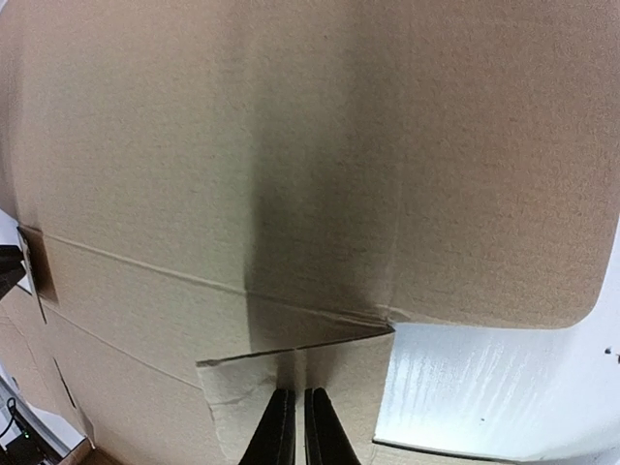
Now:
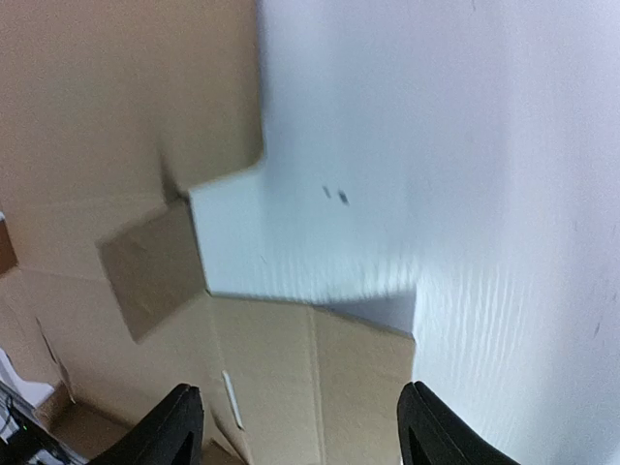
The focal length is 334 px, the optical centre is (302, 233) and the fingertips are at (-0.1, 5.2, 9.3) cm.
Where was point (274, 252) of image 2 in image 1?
[502, 416]
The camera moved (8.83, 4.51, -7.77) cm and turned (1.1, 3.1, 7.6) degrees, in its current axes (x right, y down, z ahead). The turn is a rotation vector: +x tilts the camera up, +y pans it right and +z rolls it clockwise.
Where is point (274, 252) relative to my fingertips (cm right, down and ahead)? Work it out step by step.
Match in image 1: (502, 416)
Lens distortion: too large to triangulate
Depth by eye ≈ 17.2 cm
Right of the camera = (x − centre x) × depth / focal length = (274 − 302) × 17.2 / 334 = -1.4 cm
Down from the camera = (y − centre y) × depth / focal length = (252 − 233) × 17.2 / 334 = 1.0 cm
Offset = (right, down, depth) − fingertips = (-1.4, 1.0, 17.2) − (-0.1, 5.2, 9.3) = (-1.3, -4.2, 7.9) cm
Between the fingers? no
